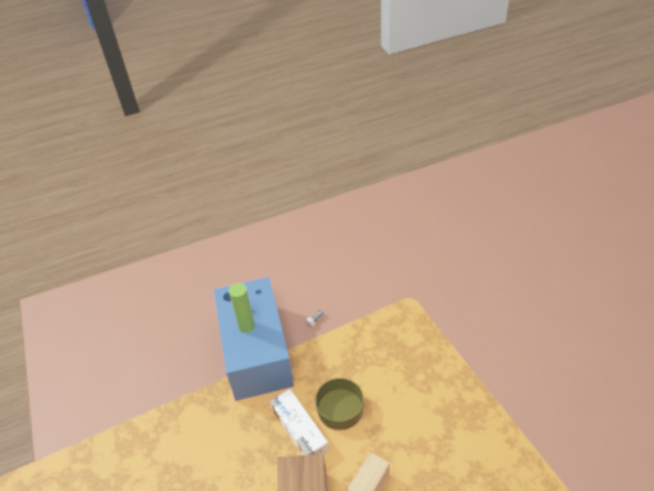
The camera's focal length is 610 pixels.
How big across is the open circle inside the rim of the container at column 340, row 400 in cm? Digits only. 5.4
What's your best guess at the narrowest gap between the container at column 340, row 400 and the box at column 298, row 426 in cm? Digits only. 1.1
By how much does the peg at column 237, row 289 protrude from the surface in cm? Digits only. 6.7
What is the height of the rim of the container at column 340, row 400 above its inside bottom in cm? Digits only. 2.2
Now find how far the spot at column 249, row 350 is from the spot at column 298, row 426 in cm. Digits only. 10.1
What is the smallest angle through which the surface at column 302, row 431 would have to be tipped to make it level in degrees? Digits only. 1
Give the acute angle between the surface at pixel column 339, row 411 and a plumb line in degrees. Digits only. 90
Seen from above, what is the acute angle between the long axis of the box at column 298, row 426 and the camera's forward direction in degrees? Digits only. 30
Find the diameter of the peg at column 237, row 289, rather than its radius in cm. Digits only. 2.0
